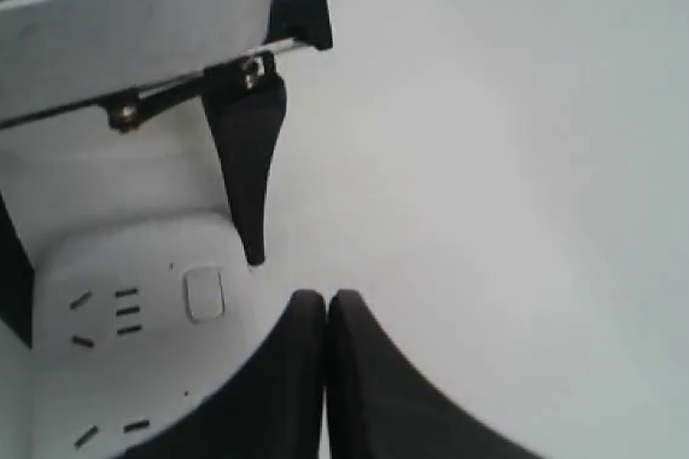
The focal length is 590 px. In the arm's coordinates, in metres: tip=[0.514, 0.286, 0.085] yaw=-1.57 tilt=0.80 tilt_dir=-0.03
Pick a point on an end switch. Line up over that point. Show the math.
End switch: pixel (205, 292)
Spot straight below the gripper: (305, 416)
Error right in the picture ≈ -0.036 m
Error up in the picture ≈ 0.037 m
Picture right, in the arm's axes = (cos(yaw), sin(yaw)) = (cos(-1.57), sin(-1.57)) = (0.001, -1.000)
Picture up, in the arm's axes = (-sin(yaw), cos(yaw)) = (1.000, 0.001)
Move = error right * picture right + error up * picture up = -0.036 * (0.001, -1.000) + 0.037 * (1.000, 0.001) = (0.037, 0.036) m
Goal = tip + move = (0.514, 0.286) + (0.037, 0.036) = (0.551, 0.322) m
Distance to move = sqrt(0.037^2 + 0.036^2) = 0.052 m
Already lined up (within 0.02 m)? 0.052 >= 0.02, so no
